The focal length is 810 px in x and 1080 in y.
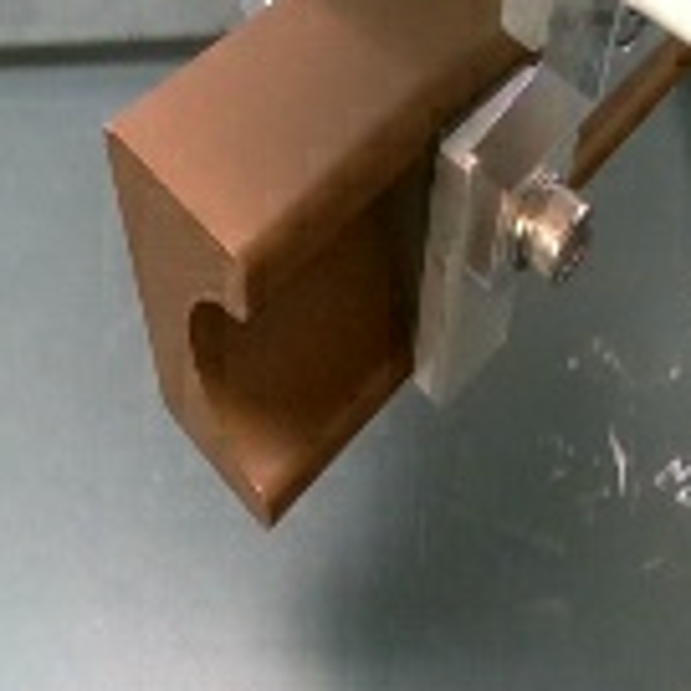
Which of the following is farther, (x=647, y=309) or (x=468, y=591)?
(x=647, y=309)

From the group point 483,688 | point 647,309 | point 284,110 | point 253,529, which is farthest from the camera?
point 647,309

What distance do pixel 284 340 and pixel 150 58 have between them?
0.618 feet

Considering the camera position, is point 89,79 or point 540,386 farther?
point 89,79

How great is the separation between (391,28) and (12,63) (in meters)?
0.225

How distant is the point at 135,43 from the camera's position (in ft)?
0.966

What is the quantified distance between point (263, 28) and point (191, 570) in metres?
0.111

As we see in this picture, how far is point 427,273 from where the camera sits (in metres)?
0.132

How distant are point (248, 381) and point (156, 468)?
8.8 centimetres

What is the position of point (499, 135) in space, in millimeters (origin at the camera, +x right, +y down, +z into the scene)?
(22, -23, 119)

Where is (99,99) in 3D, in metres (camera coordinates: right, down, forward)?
(-0.088, -0.065, 0.291)

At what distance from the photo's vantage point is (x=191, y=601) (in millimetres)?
193

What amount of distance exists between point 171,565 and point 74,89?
0.156 meters

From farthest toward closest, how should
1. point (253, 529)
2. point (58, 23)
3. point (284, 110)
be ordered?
1. point (58, 23)
2. point (253, 529)
3. point (284, 110)

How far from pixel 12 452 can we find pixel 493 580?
0.435 ft

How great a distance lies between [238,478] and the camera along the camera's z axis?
0.134 metres

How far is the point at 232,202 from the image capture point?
4.15 inches

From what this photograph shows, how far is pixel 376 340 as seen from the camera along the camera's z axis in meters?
0.143

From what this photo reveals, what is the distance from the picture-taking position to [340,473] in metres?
0.208

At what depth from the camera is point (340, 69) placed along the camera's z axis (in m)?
0.119

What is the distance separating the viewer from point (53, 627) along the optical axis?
0.192 meters

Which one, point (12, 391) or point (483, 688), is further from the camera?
point (12, 391)

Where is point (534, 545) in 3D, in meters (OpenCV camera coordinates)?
(0.046, 0.037, 0.194)
